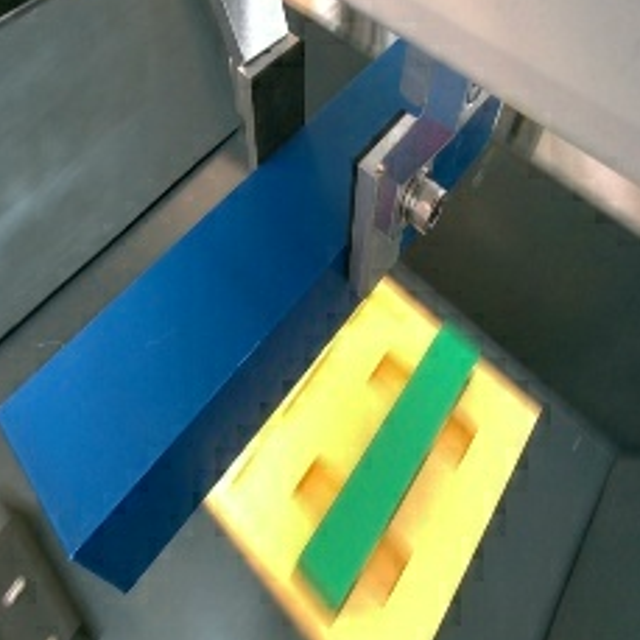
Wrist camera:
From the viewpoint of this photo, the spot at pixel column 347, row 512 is 32.2 centimetres away.
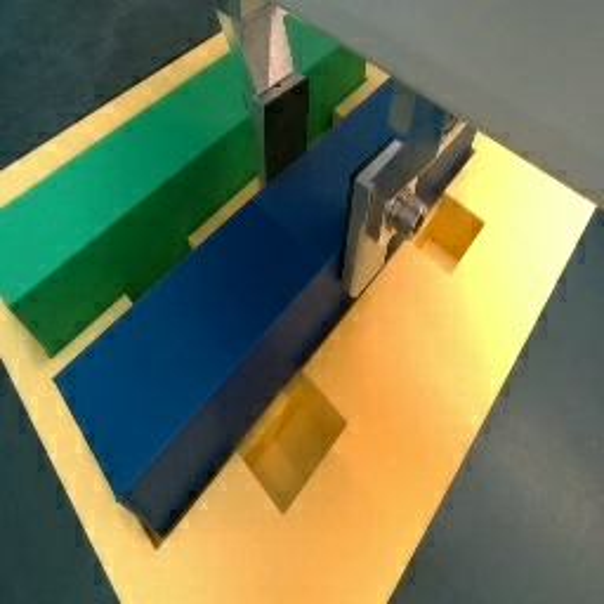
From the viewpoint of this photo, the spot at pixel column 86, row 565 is 15.7 centimetres away.
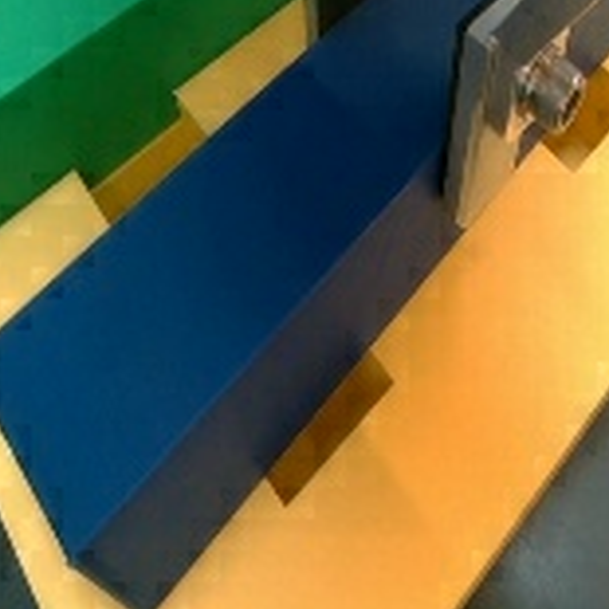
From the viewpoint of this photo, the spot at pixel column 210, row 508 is 12.2 centimetres away.
